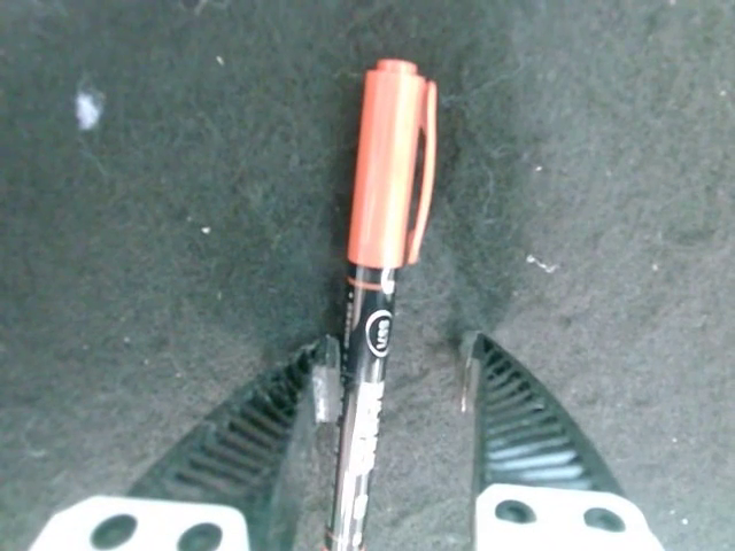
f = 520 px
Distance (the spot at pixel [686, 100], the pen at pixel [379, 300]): 9.0 cm
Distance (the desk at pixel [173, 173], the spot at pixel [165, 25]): 2.9 cm
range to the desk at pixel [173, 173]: 11.1 cm
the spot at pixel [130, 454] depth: 12.5 cm
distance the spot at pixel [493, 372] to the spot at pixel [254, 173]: 6.8 cm
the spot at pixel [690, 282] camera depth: 14.1 cm
